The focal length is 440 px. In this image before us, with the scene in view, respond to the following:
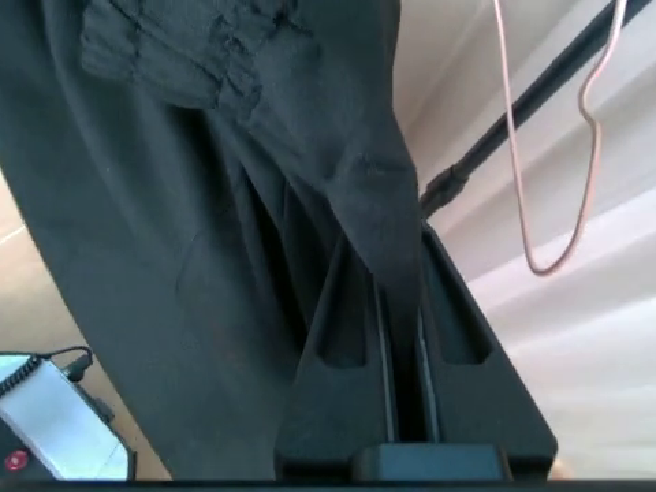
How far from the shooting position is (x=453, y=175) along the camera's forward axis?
0.47 m

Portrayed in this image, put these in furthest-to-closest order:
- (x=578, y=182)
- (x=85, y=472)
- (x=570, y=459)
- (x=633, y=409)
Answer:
(x=570, y=459) → (x=633, y=409) → (x=85, y=472) → (x=578, y=182)

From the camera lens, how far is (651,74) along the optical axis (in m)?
0.51

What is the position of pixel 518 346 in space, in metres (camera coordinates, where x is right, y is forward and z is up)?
(0.437, 0.999, -0.231)

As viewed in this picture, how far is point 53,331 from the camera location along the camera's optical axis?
1049 mm

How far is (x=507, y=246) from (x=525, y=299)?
16.2 cm

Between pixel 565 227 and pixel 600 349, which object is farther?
pixel 600 349

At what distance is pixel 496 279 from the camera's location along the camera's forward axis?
0.90 meters

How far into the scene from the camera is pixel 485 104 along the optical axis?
655mm

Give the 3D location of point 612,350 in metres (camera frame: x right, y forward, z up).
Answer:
(0.551, 0.827, -0.203)

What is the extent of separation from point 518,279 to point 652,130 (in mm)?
404

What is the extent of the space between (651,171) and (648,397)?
553mm

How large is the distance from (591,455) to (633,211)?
0.88 metres

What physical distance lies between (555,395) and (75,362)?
3.535 ft

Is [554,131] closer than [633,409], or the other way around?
[554,131]

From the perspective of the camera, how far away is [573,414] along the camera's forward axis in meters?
1.10

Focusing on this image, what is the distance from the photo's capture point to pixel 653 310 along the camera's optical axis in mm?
692

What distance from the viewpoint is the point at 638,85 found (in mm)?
525

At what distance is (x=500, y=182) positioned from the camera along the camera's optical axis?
805 millimetres

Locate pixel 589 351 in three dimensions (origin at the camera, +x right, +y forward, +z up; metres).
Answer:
(0.529, 0.868, -0.215)

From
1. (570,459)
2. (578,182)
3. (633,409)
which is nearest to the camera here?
(578,182)

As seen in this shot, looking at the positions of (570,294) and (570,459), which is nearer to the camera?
(570,294)

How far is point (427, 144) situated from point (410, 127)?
75 millimetres
